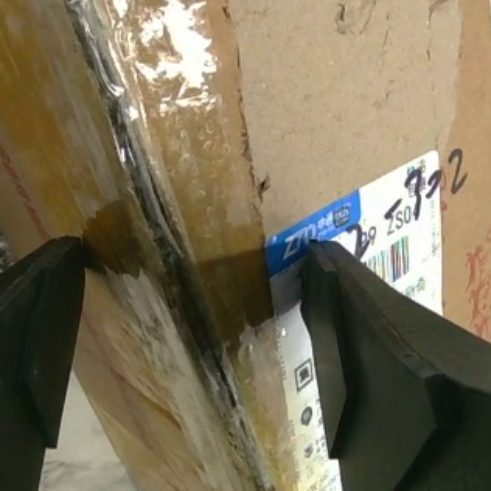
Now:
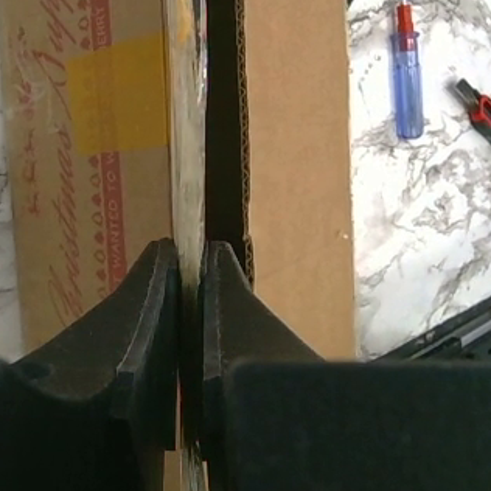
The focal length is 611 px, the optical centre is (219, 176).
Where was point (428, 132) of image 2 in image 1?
hidden
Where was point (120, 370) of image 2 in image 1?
on the gripper
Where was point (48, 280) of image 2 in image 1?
out of view
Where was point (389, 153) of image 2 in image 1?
hidden
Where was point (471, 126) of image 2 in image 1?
out of view
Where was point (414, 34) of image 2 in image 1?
out of view
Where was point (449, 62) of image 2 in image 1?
out of view
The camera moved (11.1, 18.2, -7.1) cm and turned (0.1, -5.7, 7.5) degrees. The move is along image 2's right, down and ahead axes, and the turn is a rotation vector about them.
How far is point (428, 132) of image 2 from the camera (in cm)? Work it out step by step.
Same point in image 1: hidden, so can't triangulate
Depth ≈ 59.8 cm
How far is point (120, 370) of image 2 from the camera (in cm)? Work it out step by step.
Same point in image 1: it moves with the camera, so can't triangulate
Depth ≈ 7.2 cm
